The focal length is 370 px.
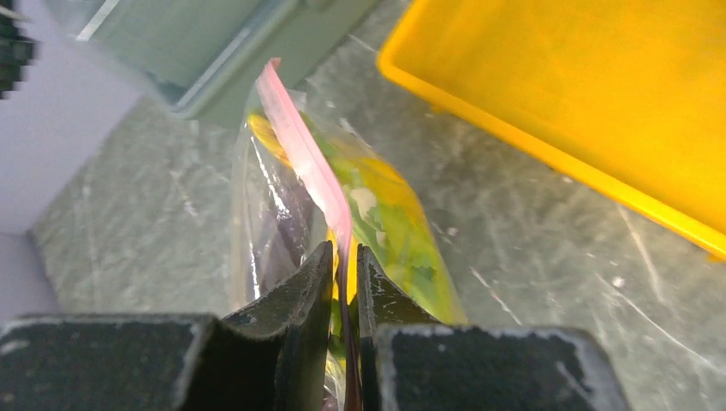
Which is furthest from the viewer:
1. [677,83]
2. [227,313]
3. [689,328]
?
[227,313]

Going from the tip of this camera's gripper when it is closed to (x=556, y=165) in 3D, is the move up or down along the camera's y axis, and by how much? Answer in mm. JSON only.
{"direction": "up", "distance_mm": 49}

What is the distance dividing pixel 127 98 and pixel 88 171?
5.24 inches

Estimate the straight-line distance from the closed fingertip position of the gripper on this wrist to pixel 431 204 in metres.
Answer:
0.233

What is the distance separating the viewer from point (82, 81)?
488 mm

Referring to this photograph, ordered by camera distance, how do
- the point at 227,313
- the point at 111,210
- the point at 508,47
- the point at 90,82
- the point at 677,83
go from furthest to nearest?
the point at 111,210
the point at 90,82
the point at 227,313
the point at 508,47
the point at 677,83

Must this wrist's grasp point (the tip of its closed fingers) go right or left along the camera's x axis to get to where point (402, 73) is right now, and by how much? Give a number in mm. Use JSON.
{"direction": "right", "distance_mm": 43}

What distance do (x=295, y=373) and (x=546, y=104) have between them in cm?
35.6

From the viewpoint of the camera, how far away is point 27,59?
31.0cm

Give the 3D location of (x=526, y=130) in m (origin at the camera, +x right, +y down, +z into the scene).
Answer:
(0.154, -0.072, 0.345)

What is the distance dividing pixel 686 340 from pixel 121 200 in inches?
25.92

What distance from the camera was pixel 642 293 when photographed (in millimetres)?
297

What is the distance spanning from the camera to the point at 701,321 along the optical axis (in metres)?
0.281

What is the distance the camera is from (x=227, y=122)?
0.416 m

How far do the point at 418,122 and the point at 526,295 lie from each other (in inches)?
7.78

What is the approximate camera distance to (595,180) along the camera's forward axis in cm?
26.6

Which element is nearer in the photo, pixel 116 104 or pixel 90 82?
pixel 90 82

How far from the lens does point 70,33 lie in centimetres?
28.0

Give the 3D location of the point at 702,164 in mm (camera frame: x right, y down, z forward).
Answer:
(273, -34, 293)

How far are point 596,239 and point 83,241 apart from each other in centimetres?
66.3

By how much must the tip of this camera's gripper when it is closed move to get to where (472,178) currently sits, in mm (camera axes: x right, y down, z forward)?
(113, -46, 209)

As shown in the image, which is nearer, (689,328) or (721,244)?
(721,244)

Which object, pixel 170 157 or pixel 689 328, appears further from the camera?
pixel 170 157

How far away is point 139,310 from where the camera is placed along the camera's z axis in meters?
0.491

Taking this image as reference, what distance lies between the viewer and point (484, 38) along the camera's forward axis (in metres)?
0.371

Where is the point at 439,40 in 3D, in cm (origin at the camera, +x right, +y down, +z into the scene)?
(8.1, -17.5, 38.5)

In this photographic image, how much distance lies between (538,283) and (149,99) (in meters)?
0.564
